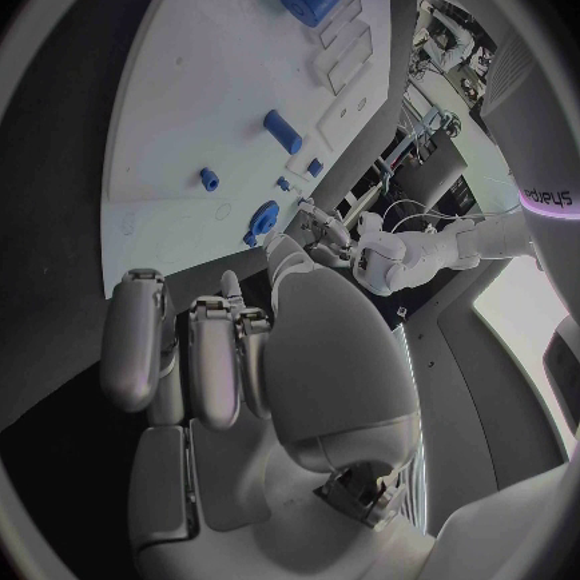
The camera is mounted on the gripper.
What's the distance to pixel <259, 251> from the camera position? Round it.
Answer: 43 centimetres
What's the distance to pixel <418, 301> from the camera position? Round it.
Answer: 229 centimetres
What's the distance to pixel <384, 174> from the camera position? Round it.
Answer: 128 centimetres
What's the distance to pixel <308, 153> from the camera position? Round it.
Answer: 24 centimetres
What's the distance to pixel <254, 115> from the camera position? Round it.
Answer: 12 centimetres
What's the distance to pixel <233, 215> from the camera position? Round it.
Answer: 23 centimetres
